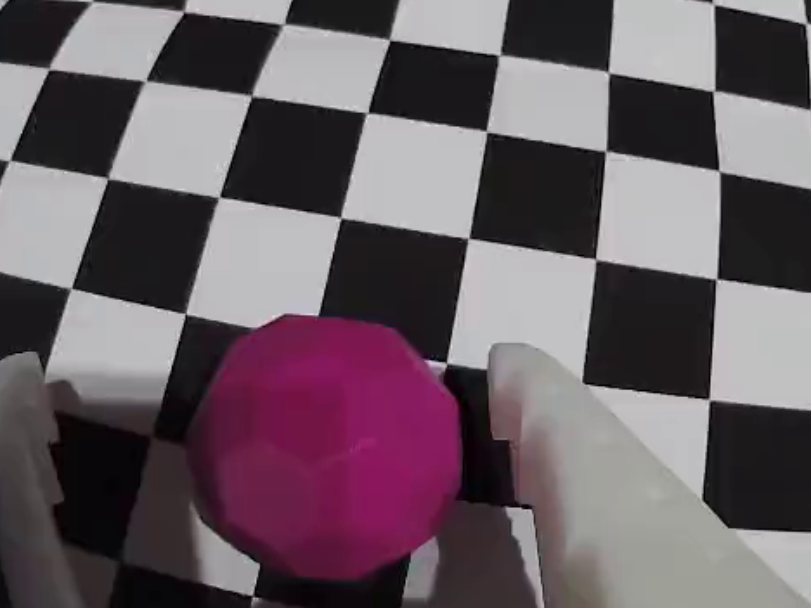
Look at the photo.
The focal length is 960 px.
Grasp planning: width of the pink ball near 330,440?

3.3 centimeters

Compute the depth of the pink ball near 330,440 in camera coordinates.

10.1 centimeters

